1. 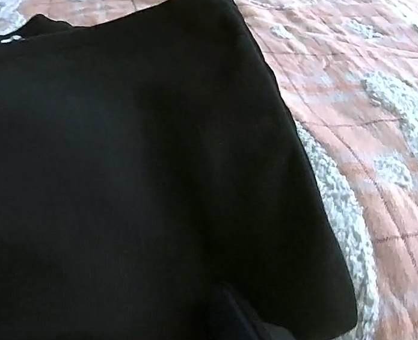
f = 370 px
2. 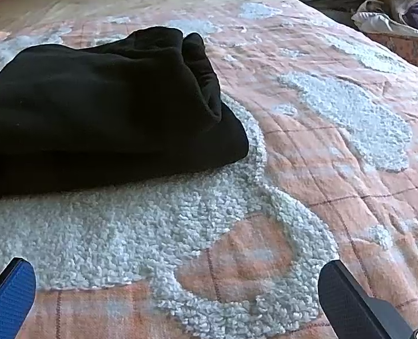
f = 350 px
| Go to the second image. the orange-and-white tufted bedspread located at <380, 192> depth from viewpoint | 21.9cm |
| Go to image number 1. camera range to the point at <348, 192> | 16.3cm |
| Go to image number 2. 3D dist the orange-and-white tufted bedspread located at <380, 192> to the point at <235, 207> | 10.2cm |
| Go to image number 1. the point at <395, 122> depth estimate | 20.7cm |
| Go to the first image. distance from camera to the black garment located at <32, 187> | 13.7cm |
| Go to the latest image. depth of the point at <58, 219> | 20.2cm |
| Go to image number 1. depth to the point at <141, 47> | 20.3cm |
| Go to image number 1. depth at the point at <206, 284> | 12.4cm |
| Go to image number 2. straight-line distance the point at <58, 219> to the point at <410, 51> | 143.8cm |
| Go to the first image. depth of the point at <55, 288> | 11.5cm |
